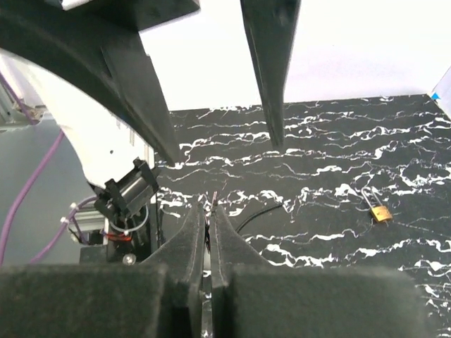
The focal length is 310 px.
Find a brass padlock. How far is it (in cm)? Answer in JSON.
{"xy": [380, 213], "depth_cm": 54.9}
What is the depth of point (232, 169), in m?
0.603
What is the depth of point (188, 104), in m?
0.712
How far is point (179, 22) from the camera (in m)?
0.586
